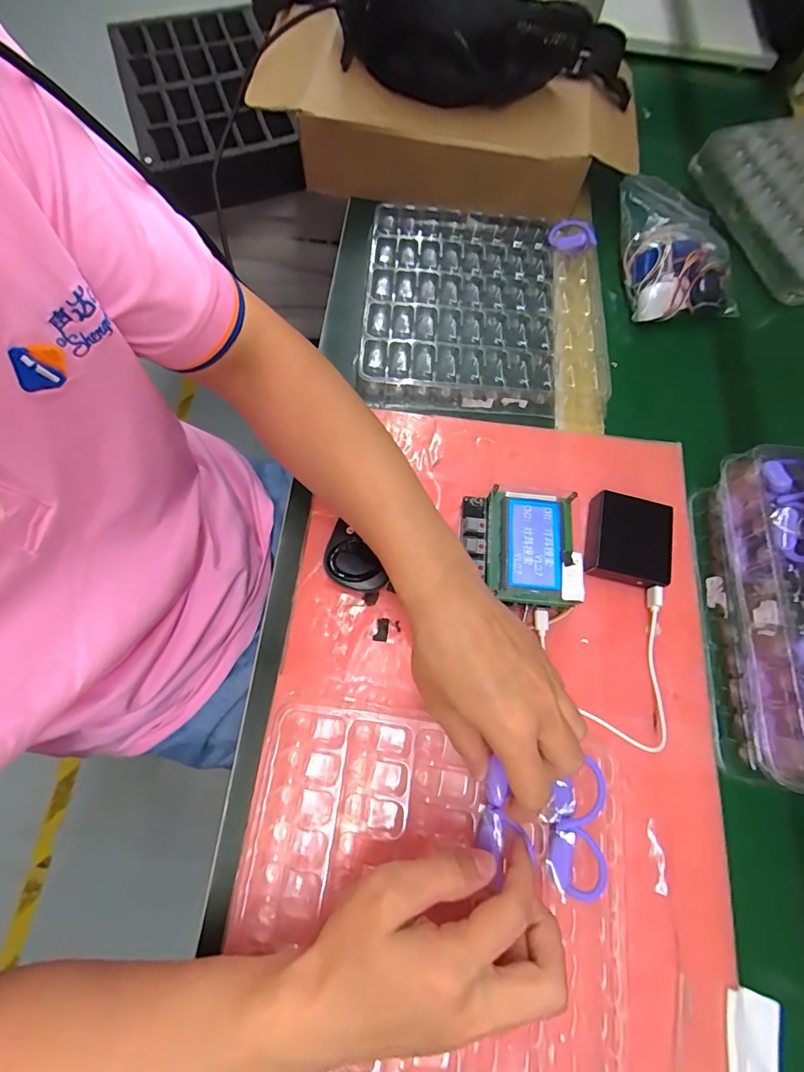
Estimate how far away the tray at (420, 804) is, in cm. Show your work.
Opposite edges: (233, 895), (620, 895)
Real size ~ 25.0 cm
Apparent size = 620 - 233 = 387 px
Focal length ~ 460 px
Depth = focal length * real size / apparent size = 460 * 25.0 / 387 = 29.7 cm
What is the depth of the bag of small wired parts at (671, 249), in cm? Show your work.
Opposite edges: (650, 176), (650, 323)
Real size ~ 16.9 cm
Apparent size = 323 - 176 = 147 px
Depth = focal length * real size / apparent size = 460 * 16.9 / 147 = 52.9 cm
